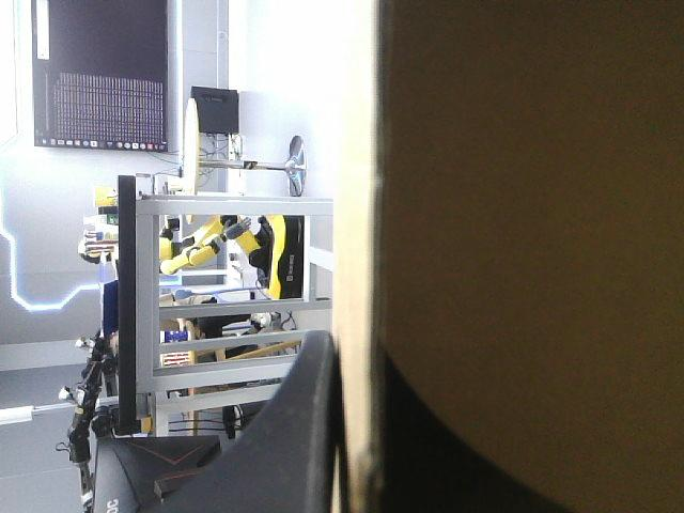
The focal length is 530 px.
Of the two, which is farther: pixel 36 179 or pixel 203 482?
pixel 36 179

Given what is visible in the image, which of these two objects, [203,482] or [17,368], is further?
[17,368]

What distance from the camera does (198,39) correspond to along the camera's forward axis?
4228 millimetres

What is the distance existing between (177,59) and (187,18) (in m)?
0.33

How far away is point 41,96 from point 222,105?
4.166ft

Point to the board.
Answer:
(513,214)

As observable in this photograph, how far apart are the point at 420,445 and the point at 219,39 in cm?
459.3

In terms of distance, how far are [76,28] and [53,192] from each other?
3.950 feet

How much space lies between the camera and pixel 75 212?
4010mm

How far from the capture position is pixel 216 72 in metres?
4.32

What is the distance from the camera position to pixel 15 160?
3790mm

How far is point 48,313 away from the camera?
4.02 metres

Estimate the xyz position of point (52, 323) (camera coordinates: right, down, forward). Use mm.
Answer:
(-2157, 707, 4045)

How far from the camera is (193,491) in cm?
6.3

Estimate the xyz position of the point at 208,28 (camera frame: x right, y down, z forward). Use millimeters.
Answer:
(-1028, -1617, 4253)

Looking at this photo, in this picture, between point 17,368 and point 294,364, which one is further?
point 17,368

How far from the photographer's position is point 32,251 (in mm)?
3918

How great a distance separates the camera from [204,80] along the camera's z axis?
14.047 ft
